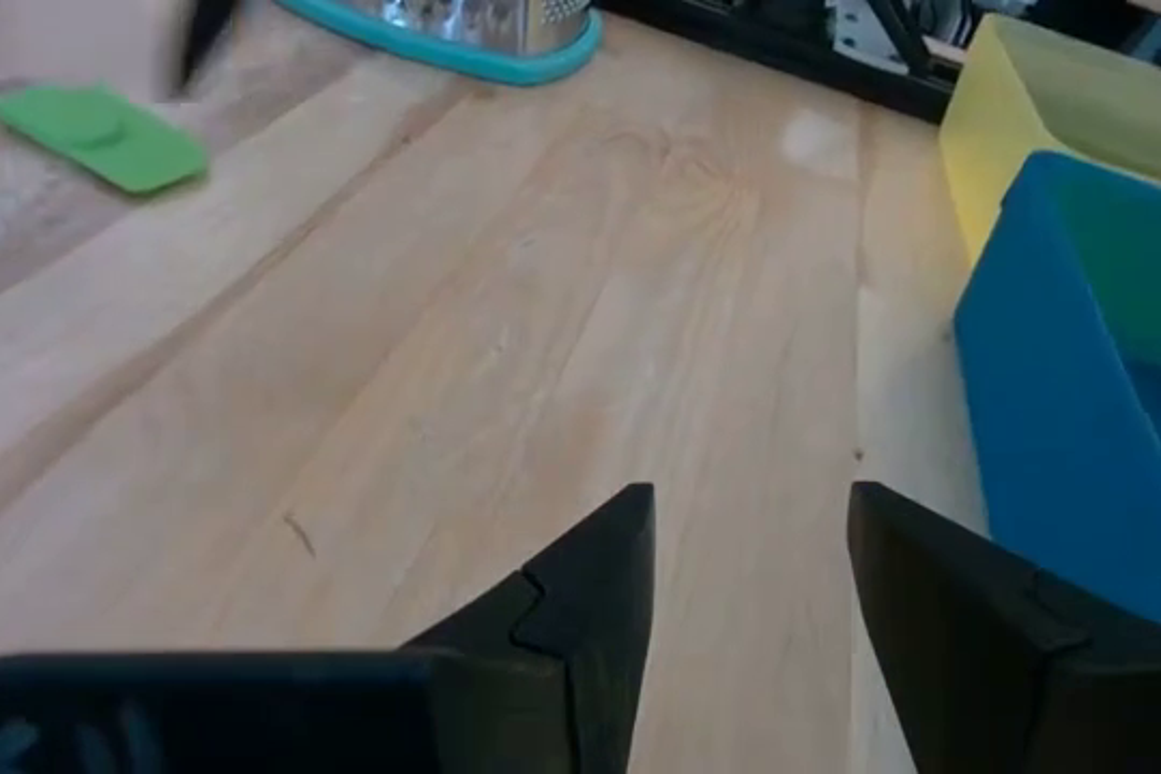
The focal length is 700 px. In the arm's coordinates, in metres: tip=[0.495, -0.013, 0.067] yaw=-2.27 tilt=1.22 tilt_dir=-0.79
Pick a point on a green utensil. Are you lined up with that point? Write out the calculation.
Green utensil: pixel (84, 121)
Going straight down, the gripper lands at: (653, 697)
Offset right in the picture ≈ -0.195 m
Offset up in the picture ≈ 0.153 m
Picture right, in the arm's axes = (cos(yaw), sin(yaw)) = (cos(-2.27), sin(-2.27)) = (-0.644, -0.765)
Picture up, in the arm's axes = (-sin(yaw), cos(yaw)) = (0.765, -0.644)
Move = offset right × picture right + offset up × picture up = -0.195 × (-0.644, -0.765) + 0.153 × (0.765, -0.644) = (0.243, 0.051) m
New position = tip + move = (0.495, -0.013) + (0.243, 0.051) = (0.738, 0.038) m
Length of the move = √(0.243² + 0.051²) = 0.248 m
Lined up (within 0.02 m)? 0.248 ≥ 0.02, so no
